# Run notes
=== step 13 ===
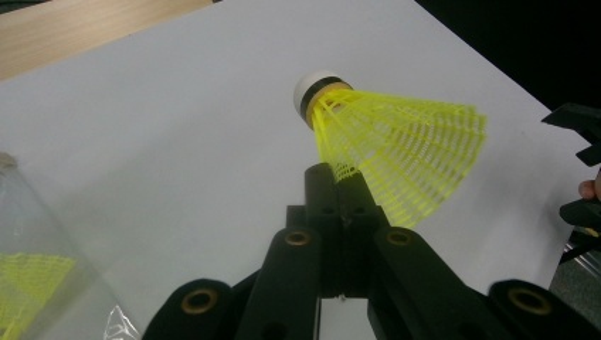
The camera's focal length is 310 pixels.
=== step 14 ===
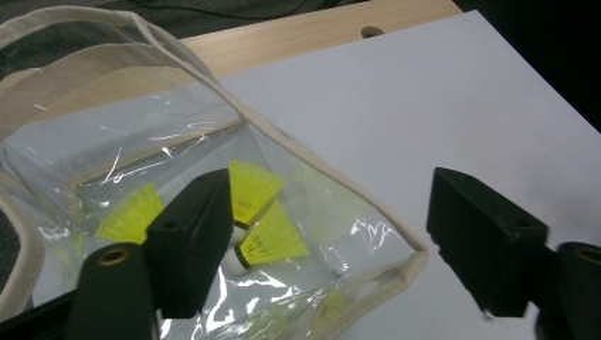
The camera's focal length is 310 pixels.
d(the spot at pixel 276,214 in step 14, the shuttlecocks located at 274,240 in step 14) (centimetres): 3
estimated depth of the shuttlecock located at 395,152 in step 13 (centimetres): 11
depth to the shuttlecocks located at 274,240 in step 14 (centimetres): 32
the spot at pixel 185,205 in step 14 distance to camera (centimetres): 8
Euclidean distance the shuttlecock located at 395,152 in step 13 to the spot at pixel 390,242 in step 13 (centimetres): 5
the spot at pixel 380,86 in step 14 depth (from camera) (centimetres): 47
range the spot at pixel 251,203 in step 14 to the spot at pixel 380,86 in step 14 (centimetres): 28
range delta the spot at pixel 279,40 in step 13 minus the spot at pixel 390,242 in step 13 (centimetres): 31
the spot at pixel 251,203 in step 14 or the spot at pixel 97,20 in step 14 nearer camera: spot at pixel 97,20 in step 14
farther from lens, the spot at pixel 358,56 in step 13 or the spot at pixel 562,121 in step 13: spot at pixel 358,56 in step 13
